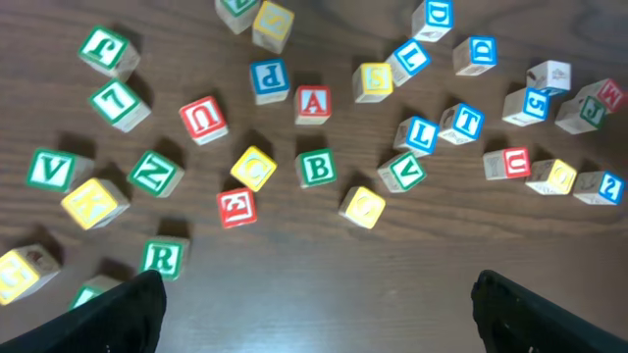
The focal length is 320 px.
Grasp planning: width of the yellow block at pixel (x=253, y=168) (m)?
0.030
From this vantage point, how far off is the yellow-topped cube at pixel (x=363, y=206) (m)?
0.295
